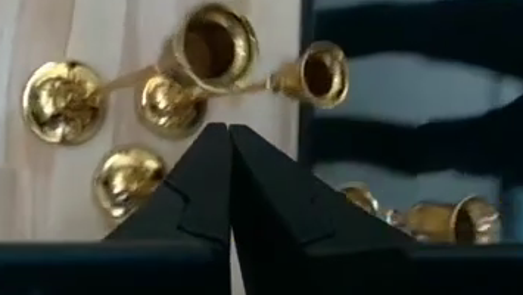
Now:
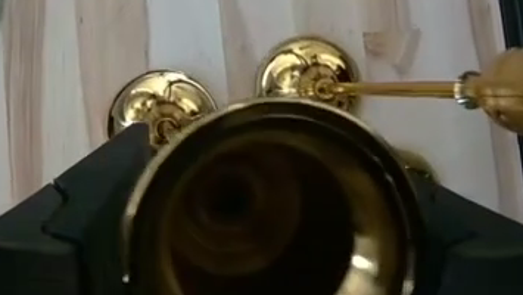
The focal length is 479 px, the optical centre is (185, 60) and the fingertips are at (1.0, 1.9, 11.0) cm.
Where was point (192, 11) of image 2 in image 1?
[104, 25]
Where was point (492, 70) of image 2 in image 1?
[284, 68]
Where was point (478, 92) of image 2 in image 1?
[277, 81]
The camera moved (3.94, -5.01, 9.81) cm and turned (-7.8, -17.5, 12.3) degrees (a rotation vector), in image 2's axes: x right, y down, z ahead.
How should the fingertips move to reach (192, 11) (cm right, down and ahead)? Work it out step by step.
Same point in image 1: (104, 25)
Lens distortion: small
Without the rotation = (104, 25) rotated by (7.8, 17.5, -12.3) degrees = (238, -39)
Shift in y = -39 - 11 = -50 px
Pixels from centre = -39 - 60 = -99 px
Depth = (focal length × move down - pixels from centre × move ahead) / shift = (479 × (-5.01) - (-99) × 9.81) / (-50) = (-2399.79 - (-971.19)) / (-50) = -1428.6 / (-50) = 28.6 cm
Right of the camera = (x - centre x) × depth / focal length = (192 - 185) × 28.6 / 479 = 0.4 cm
Down from the camera = (y - centre y) × depth / focal length = (11 - 60) × 28.6 / 479 = -2.9 cm
From the fingertips = (right, down, depth) - fingertips = (0.4, -2.9, 28.6) - (1.0, 1.9, 11.0) = (-0.6, -4.8, 17.6) cm
Between the fingers? no
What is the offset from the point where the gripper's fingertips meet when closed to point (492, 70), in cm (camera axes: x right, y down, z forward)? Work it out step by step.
Same point in image 1: (284, 68)
Lens distortion: small
Without the rotation = (284, 68) rotated by (7.8, 17.5, -12.3) degrees = (445, -42)
Shift in y = -42 - 70 = -112 px
Pixels from centre = -42 - 60 = -102 px
Depth = (focal length × move down - pixels from centre × move ahead) / shift = (479 × (-5.01) - (-102) × 9.81) / (-112) = (-2399.79 - (-1000.62)) / (-112) = -1399.17 / (-112) = 12.5 cm
Right of the camera = (x - centre x) × depth / focal length = (492 - 185) × 12.5 / 479 = 8.0 cm
Down from the camera = (y - centre y) × depth / focal length = (70 - 60) × 12.5 / 479 = 0.3 cm
From the fingertips = (right, down, depth) - fingertips = (8.0, 0.3, 12.5) - (1.0, 1.9, 11.0) = (7.0, -1.6, 1.5) cm
Between the fingers? no
